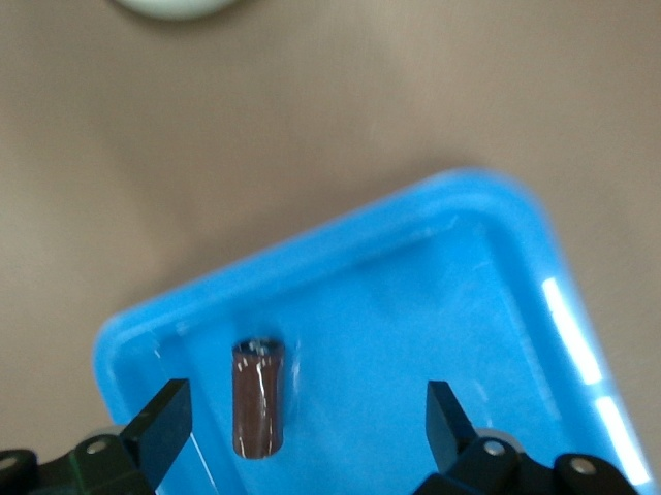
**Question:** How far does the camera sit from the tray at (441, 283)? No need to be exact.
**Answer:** I'd say 8in.

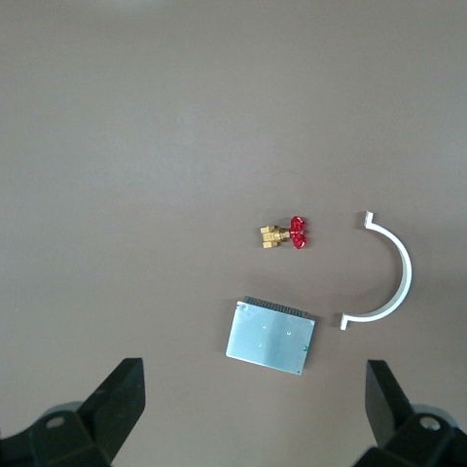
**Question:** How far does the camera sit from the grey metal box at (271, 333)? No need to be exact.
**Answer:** I'd say 24in.

